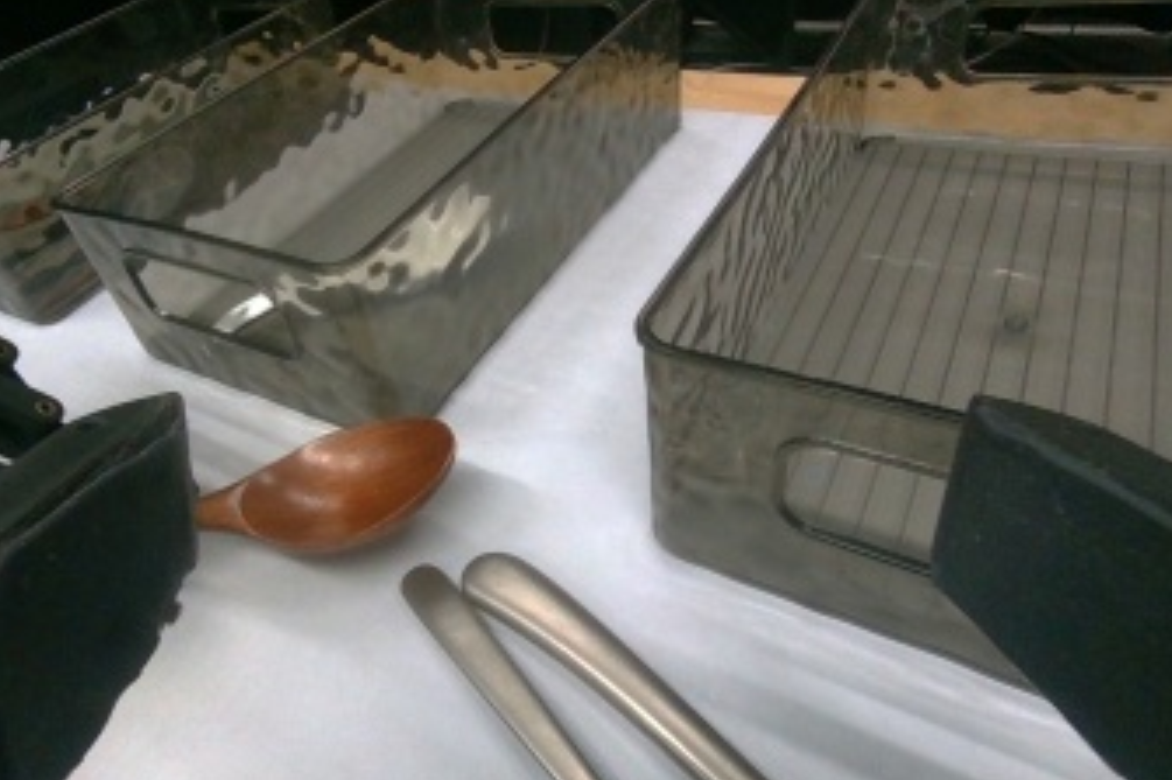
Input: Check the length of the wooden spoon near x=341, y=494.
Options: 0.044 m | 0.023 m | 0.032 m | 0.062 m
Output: 0.062 m
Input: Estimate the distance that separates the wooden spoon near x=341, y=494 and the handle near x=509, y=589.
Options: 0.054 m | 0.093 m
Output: 0.054 m
